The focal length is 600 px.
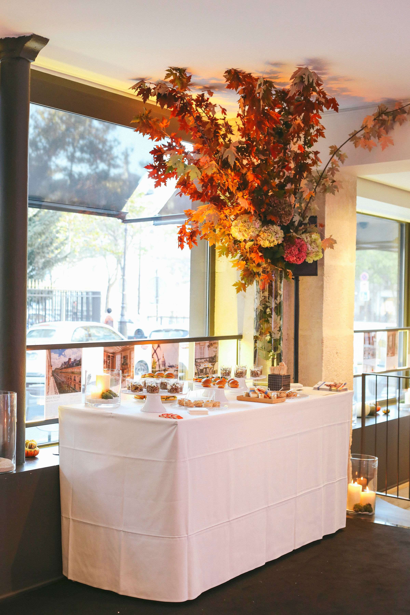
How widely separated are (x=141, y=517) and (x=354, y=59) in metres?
2.69

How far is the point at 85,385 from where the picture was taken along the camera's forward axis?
3043mm

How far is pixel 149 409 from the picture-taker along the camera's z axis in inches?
113

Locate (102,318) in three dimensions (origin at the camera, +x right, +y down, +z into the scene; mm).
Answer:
(-679, 70, 3979)

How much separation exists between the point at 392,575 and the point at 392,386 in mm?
4416

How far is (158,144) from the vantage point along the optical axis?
4.35 m

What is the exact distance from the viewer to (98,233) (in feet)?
13.0

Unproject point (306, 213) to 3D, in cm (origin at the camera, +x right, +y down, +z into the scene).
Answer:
(67, -62, 396)

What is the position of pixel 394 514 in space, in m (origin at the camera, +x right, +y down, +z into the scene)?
(1.33, 1.45, 4.19)

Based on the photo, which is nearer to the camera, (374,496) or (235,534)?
(235,534)

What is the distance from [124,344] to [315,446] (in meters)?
1.42

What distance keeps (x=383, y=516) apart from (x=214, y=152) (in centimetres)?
271

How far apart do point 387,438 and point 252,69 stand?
3879 millimetres

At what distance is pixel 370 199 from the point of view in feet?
18.9

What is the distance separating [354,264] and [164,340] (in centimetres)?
180

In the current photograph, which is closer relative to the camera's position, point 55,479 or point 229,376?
point 55,479

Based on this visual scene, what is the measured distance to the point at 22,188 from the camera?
10.3 ft

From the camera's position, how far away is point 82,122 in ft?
12.5

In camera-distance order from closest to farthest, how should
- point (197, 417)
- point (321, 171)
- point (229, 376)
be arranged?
point (197, 417), point (229, 376), point (321, 171)

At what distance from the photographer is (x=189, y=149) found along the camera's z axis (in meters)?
4.65

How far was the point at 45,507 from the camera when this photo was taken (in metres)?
3.03

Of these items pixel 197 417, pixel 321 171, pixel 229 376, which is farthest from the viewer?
pixel 321 171

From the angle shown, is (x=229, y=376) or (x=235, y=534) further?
(x=229, y=376)
